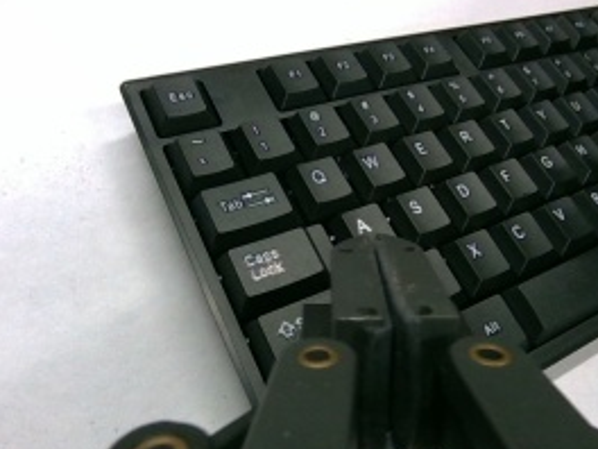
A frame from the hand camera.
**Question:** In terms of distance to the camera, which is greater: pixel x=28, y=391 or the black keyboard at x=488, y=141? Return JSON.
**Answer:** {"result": "black keyboard at x=488, y=141"}

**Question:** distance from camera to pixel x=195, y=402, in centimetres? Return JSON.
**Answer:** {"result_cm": 12.5}

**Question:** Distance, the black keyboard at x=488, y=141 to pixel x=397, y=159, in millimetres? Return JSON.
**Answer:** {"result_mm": 33}

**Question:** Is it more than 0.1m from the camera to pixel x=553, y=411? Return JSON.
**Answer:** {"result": false}

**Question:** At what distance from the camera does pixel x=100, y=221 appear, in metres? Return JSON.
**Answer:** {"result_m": 0.148}

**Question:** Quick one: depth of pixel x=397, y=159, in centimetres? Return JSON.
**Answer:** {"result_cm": 15.9}

